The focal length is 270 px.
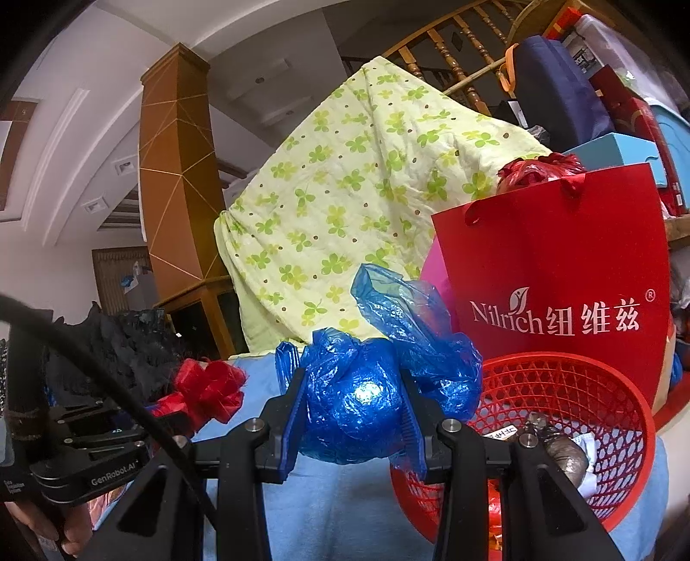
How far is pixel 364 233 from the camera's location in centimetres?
112.8

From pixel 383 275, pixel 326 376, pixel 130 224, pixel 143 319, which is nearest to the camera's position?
pixel 326 376

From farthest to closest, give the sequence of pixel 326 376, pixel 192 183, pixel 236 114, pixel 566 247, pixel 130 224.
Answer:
1. pixel 130 224
2. pixel 236 114
3. pixel 192 183
4. pixel 566 247
5. pixel 326 376

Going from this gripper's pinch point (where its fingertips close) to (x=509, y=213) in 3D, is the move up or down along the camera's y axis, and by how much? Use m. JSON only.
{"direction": "up", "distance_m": 0.133}

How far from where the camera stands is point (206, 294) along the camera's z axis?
111.9cm

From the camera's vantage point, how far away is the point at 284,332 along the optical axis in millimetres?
1211

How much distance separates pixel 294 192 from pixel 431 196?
702 millimetres

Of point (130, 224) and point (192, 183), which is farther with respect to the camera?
point (130, 224)

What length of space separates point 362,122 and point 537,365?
1284mm

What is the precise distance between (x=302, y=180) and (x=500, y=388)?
1213 mm

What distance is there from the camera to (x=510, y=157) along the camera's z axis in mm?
489

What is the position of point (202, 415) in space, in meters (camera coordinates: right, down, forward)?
(-0.120, 0.091, 0.175)

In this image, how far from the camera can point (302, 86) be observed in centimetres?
235.2

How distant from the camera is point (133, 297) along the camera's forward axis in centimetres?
302.2

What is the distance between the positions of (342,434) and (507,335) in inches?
11.97

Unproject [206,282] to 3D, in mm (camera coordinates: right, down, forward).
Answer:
(-677, -97, 1110)

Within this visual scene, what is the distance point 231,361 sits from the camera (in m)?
1.05

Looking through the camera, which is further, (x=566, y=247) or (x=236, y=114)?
(x=236, y=114)

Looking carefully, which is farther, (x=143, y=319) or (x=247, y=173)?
(x=247, y=173)

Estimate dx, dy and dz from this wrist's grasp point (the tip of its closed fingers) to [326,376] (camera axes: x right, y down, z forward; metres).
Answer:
(-0.011, -0.006, -0.022)

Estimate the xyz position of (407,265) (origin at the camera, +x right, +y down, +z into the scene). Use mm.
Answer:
(235, -155, 1056)

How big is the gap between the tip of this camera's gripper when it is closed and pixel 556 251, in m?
0.25

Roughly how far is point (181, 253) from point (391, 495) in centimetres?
132.7

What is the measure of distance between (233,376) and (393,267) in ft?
3.15

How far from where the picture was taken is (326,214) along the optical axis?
3.795ft

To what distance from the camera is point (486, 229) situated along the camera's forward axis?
0.906 ft

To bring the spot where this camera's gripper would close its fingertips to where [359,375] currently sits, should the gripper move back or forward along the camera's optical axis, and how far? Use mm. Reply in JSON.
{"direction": "back", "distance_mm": 23}
